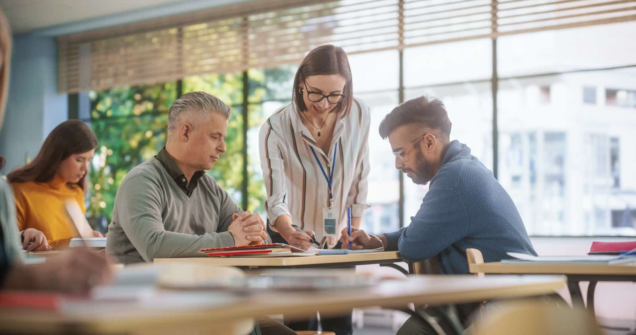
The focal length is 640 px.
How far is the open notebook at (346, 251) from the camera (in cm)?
237.5
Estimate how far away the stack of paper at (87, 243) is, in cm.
289.6
